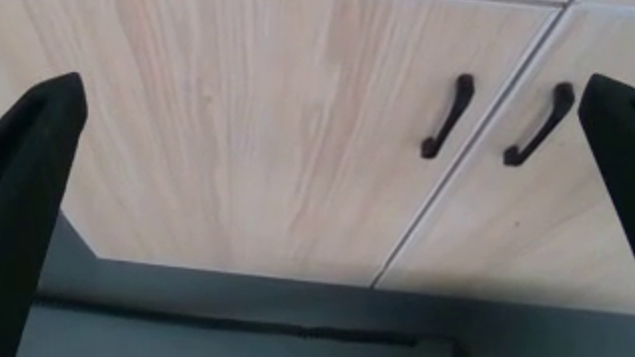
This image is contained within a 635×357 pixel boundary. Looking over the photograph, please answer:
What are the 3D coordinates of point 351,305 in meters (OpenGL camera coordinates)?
(0.053, -0.201, -1.091)

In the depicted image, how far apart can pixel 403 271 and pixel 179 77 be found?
0.549m

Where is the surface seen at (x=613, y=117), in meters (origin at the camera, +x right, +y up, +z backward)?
(0.054, 0.011, -0.123)

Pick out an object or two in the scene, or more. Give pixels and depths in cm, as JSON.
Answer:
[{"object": "wooden drawer fronts", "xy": [249, 9], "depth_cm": 42.6}]

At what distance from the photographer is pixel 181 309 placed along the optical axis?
105.9 cm

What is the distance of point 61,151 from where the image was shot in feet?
0.388

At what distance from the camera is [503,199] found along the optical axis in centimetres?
69.6

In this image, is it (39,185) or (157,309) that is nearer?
(39,185)

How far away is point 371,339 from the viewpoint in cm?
107.2

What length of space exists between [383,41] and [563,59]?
123mm

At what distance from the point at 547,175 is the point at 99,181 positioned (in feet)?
1.498

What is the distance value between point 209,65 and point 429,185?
0.281 meters

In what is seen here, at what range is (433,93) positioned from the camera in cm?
50.8

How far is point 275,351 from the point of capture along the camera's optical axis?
3.456ft

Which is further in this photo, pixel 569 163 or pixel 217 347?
pixel 217 347

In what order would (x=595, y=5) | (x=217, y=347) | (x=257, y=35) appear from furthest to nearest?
(x=217, y=347) > (x=257, y=35) > (x=595, y=5)

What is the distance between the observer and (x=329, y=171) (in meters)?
0.656

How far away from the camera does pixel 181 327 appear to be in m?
1.052
